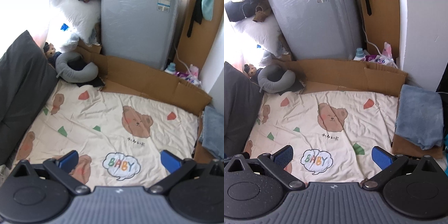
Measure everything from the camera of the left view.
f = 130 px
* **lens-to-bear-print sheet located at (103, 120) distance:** 67.6 centimeters
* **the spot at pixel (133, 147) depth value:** 59.6 centimeters
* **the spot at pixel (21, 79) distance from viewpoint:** 48.5 centimeters
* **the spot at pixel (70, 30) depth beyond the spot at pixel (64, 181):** 58.6 centimeters
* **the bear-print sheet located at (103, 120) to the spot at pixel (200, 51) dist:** 80.4 centimeters
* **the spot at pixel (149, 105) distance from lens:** 73.6 centimeters
